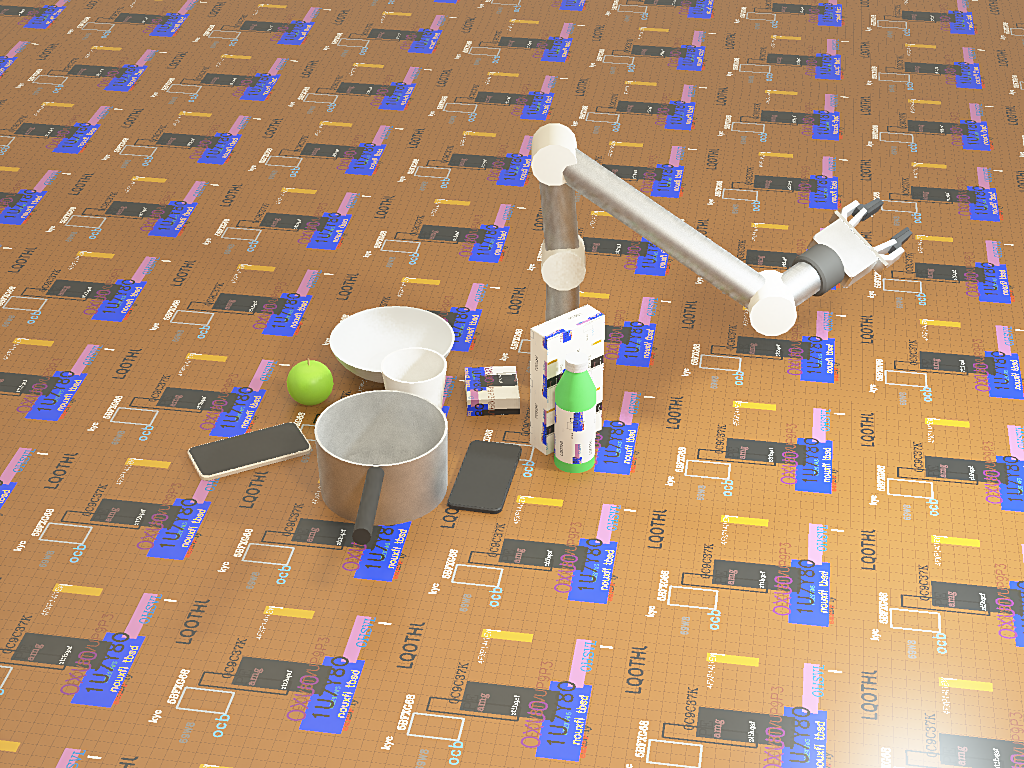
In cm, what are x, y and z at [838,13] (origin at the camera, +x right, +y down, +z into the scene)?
(66.8, -75.8, 371.5)

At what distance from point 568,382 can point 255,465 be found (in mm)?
432

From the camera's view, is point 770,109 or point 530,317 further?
point 770,109

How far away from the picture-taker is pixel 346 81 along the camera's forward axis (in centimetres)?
343.5

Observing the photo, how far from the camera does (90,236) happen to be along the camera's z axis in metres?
2.93

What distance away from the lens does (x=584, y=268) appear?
244.2 cm

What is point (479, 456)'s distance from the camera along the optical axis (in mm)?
2412

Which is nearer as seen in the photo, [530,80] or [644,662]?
[644,662]

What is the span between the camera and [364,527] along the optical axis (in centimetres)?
209.7

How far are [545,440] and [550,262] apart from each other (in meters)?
0.24

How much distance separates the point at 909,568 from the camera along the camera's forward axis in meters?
2.23

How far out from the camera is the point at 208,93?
339.0 cm

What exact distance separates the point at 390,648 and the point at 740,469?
0.57 metres

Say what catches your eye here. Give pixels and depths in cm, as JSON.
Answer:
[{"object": "bottle", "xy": [575, 416], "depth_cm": 234.4}]

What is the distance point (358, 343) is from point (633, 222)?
19.67 inches

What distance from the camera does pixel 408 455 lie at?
242.1cm

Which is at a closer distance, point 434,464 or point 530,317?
point 434,464

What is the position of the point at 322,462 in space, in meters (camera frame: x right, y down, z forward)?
(-0.240, 0.099, 2.296)
